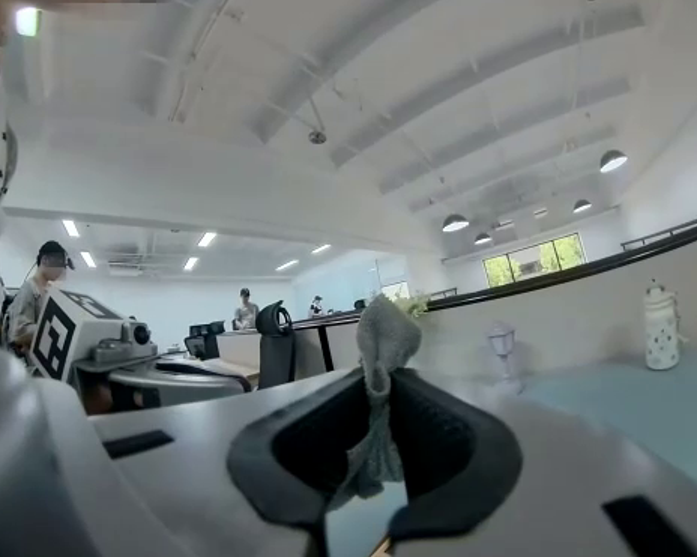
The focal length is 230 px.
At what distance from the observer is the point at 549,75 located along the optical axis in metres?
1.739

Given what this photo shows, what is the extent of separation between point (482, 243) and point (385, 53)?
189.21 inches

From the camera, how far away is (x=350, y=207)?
384.6 centimetres

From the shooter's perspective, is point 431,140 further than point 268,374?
Yes

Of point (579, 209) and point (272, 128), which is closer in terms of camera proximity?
point (272, 128)

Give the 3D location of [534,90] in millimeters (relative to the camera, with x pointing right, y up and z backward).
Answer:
(2814, 2924, -2090)

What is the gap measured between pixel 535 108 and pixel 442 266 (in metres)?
4.255

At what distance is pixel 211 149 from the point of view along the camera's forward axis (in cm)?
231.1

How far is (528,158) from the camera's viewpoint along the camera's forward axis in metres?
3.517

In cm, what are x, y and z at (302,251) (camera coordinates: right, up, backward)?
(-107.2, 61.5, -527.6)

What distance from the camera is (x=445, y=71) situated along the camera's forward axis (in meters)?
2.079

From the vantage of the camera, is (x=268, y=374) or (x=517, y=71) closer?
(x=268, y=374)

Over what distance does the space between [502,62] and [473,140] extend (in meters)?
1.687

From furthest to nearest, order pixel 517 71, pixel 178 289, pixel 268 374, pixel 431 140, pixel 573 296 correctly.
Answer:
1. pixel 178 289
2. pixel 431 140
3. pixel 517 71
4. pixel 268 374
5. pixel 573 296

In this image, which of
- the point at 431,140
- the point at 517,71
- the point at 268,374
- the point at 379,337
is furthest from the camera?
the point at 431,140

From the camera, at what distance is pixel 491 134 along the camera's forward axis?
3117mm

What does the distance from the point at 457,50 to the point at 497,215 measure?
4275 mm

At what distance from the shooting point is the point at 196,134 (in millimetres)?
2183

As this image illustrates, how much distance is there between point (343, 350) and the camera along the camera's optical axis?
99.9 cm

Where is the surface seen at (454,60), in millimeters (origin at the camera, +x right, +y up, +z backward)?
(1248, 2766, -1906)

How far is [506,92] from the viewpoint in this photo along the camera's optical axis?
2.229m

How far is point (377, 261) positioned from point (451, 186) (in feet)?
8.385

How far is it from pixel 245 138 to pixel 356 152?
174.9 centimetres
